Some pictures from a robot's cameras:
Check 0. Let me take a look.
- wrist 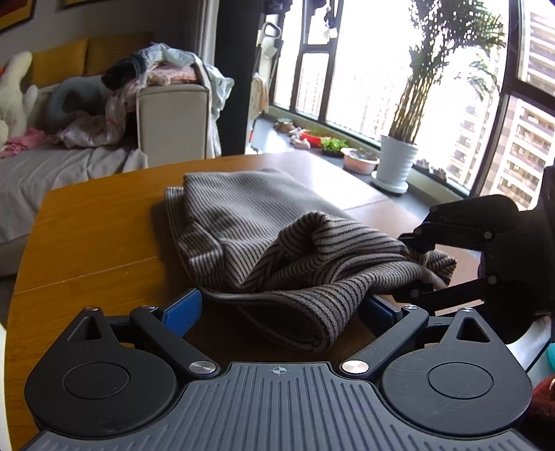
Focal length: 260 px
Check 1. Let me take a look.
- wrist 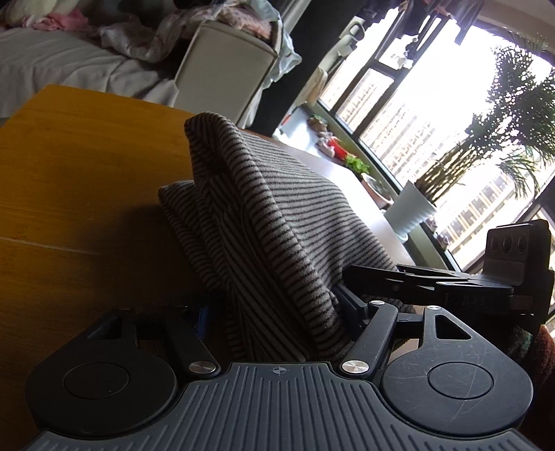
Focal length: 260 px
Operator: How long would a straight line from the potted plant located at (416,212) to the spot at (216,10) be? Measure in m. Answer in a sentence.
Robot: It's about 1.684 metres.
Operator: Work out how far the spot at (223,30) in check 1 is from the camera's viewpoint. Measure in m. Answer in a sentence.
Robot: I'd estimate 0.527 metres.
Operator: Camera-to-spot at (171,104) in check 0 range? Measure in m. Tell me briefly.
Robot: Somewhere near 0.702 metres.
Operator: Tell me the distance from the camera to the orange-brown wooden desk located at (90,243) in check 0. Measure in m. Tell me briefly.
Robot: Around 0.253 metres.
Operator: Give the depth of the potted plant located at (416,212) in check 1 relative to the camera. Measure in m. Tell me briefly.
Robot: 1.643 metres from the camera.
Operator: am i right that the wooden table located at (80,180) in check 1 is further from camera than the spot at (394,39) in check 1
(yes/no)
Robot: no
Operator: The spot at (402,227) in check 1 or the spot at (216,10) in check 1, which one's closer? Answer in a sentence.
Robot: The spot at (216,10) in check 1 is closer.
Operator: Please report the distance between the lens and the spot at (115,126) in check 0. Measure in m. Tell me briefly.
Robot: 0.705 metres.
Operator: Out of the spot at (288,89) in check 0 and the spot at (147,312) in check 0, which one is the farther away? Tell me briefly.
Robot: The spot at (288,89) in check 0.
